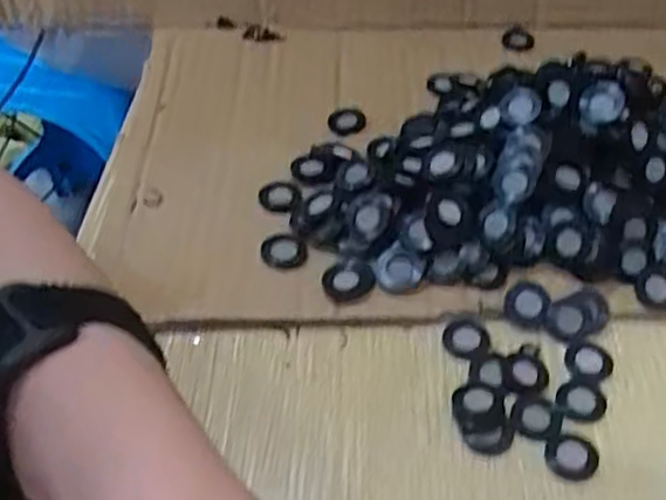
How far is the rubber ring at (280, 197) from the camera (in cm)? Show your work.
Opposite edges: (257, 197), (302, 197)
Actual span ≈ 2.0 cm
Span in the image = 302 − 257 = 45 px
Focal length ≈ 780 px
Distance from the camera = focal length × actual span / span in the image = 780 × 2.0 / 45 = 34.7 cm
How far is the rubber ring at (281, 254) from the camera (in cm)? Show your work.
Opposite edges: (259, 251), (308, 251)
Actual span ≈ 2.0 cm
Span in the image = 308 − 259 = 49 px
Distance from the camera = focal length × actual span / span in the image = 780 × 2.0 / 49 = 31.8 cm
